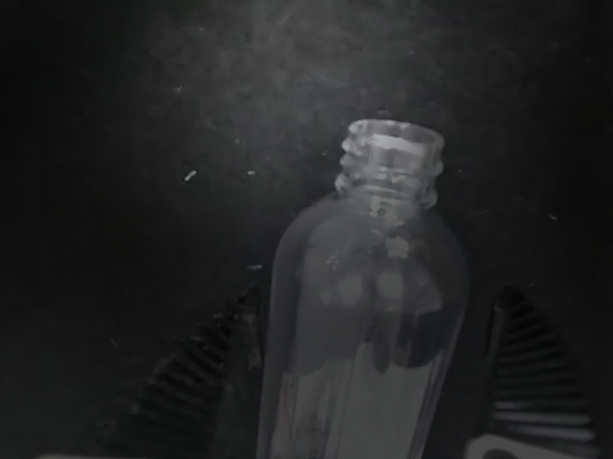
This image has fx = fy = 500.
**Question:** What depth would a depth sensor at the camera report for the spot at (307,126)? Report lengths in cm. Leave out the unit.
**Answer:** 11.5

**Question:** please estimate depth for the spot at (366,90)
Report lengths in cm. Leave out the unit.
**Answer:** 11.2

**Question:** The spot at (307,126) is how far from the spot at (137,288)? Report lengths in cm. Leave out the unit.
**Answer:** 6.2

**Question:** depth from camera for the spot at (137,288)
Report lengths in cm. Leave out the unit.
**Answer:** 13.4

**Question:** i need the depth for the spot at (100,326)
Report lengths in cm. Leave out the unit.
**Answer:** 13.9

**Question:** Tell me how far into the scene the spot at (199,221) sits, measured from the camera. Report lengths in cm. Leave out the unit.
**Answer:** 12.6

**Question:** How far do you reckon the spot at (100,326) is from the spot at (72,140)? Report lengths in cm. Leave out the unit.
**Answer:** 5.2

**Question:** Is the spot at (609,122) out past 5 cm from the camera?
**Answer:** Yes.

